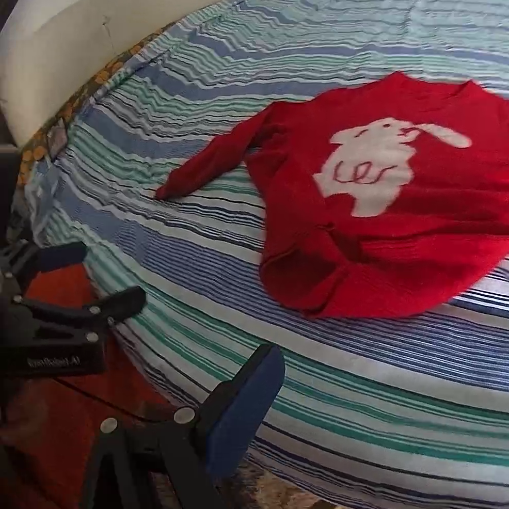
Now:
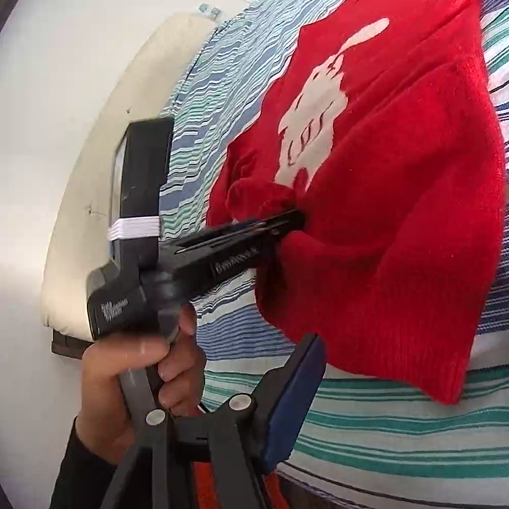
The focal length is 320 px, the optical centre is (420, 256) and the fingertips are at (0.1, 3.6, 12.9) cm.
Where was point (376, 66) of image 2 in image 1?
[444, 174]
